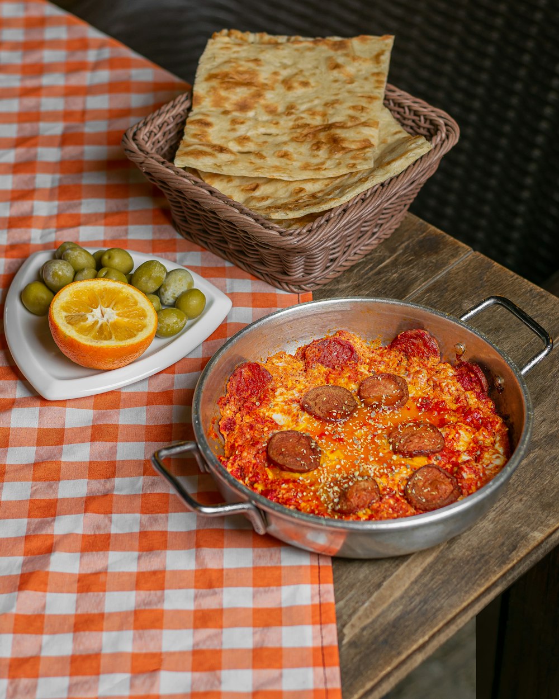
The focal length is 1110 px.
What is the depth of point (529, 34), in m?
1.120
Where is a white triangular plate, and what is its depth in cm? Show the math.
Location: (92, 380)
Edges: (8, 346), (220, 324)
Span in the image = √((220 - 8)² + (346 - 324)²) = 213 px
Real span ≈ 15.5 cm
Distance = focal length × real span / span in the image = 1110 × 15.5 / 213 = 80.8 cm
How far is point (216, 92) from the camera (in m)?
0.903
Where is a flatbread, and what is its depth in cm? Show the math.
Location: (323, 188)
Edges: (231, 198), (430, 146)
Span in the image = √((430 - 231)² + (198 - 146)²) = 206 px
Real span ≈ 15.4 cm
Distance = focal length × real span / span in the image = 1110 × 15.4 / 206 = 83.0 cm
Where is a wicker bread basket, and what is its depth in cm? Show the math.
Location: (268, 238)
Edges: (170, 202), (413, 199)
Span in the image = √((413 - 170)² + (202 - 199)²) = 243 px
Real span ≈ 18.5 cm
Distance = focal length × real span / span in the image = 1110 × 18.5 / 243 = 84.5 cm
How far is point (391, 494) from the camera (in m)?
0.689
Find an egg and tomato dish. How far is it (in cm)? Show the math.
Location: (361, 427)
Edges: (218, 425), (506, 431)
Span in the image = √((506 - 218)² + (431 - 425)²) = 288 px
Real span ≈ 19.0 cm
Distance = focal length × real span / span in the image = 1110 × 19.0 / 288 = 73.2 cm
